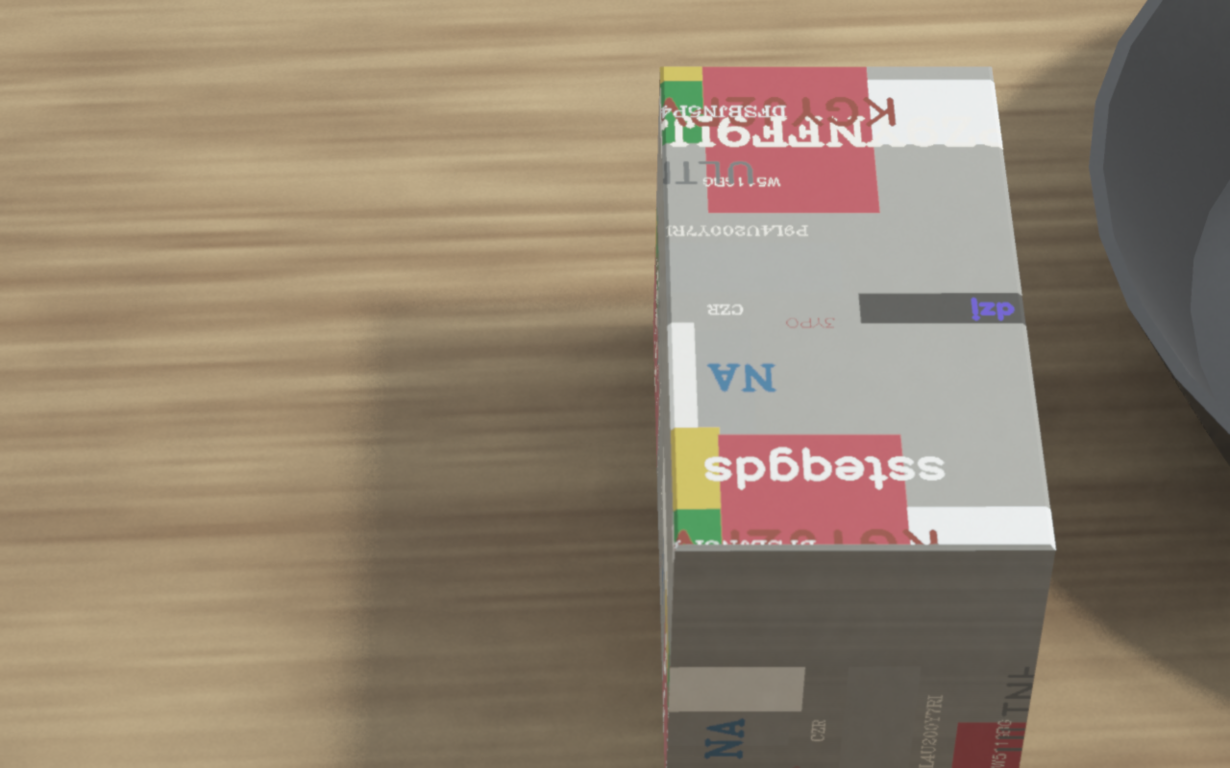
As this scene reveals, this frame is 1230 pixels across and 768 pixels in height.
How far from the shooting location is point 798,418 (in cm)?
61.1

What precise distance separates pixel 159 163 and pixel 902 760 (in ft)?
0.79

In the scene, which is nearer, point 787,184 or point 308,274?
point 787,184

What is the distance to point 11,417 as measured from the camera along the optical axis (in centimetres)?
71.3

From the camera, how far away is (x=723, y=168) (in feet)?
2.15

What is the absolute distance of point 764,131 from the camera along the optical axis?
26.15 inches

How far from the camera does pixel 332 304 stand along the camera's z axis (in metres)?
0.74

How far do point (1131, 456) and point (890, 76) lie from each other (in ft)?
0.33

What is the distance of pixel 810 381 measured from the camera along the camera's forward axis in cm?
61.8

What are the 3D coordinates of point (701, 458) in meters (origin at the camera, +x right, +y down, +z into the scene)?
(0.016, 0.014, 0.604)

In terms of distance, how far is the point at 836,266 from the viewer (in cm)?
63.8

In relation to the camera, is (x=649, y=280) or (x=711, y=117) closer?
(x=711, y=117)

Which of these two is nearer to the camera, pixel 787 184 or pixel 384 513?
pixel 787 184

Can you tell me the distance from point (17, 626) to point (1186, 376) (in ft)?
0.79

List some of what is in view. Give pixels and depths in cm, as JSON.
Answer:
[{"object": "box", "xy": [843, 422], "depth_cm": 61.1}]

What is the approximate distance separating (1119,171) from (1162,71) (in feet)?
0.13

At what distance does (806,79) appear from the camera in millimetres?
675

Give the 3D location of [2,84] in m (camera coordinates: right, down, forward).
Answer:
(-0.145, -0.071, 0.786)
